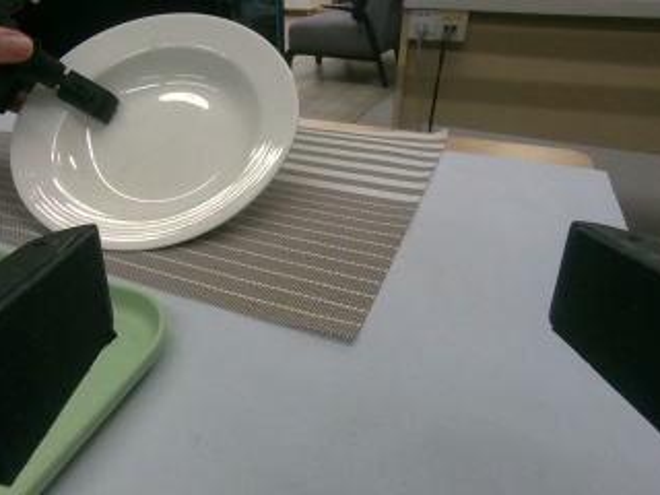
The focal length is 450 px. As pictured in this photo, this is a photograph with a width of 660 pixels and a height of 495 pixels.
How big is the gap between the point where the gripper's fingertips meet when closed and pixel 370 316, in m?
0.124

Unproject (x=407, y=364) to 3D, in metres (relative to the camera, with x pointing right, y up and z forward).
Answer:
(0.035, -0.053, 0.206)

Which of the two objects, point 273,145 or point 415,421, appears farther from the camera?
point 273,145

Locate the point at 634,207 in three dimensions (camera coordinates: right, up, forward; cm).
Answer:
(119.0, 15.8, 183.8)

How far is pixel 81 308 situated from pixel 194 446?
4.55 inches

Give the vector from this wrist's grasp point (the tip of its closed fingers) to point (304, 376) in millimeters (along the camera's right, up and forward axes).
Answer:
(-12, -51, 86)

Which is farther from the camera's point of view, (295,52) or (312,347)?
(295,52)

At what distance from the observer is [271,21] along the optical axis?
1.999 metres

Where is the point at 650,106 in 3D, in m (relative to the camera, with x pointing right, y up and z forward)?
(0.907, 0.401, 1.332)

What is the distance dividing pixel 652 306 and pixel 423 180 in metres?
0.294

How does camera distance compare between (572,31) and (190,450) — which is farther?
(572,31)

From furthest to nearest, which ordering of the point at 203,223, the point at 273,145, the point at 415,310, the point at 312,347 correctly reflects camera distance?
the point at 273,145
the point at 203,223
the point at 415,310
the point at 312,347

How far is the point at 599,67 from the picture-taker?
1.322 m

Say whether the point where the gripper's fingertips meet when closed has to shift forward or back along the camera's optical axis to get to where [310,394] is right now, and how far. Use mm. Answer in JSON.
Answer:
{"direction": "forward", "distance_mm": 78}

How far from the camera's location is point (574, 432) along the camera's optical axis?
17.9 centimetres

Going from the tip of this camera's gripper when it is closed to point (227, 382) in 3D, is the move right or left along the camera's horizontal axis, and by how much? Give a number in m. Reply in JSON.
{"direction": "left", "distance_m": 0.046}

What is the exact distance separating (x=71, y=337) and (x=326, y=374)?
14.1 centimetres

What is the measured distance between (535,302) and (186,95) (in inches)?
11.26

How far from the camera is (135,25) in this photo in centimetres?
35.1

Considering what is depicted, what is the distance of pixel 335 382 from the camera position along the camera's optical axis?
0.644ft

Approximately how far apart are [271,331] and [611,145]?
4.992 ft

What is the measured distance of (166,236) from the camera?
0.278 meters

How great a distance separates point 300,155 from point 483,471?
305 mm

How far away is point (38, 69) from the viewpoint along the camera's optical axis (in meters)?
0.298

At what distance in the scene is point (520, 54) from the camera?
1366 mm

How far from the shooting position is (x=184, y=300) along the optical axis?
24.0 cm

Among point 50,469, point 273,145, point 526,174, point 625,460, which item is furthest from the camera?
point 526,174
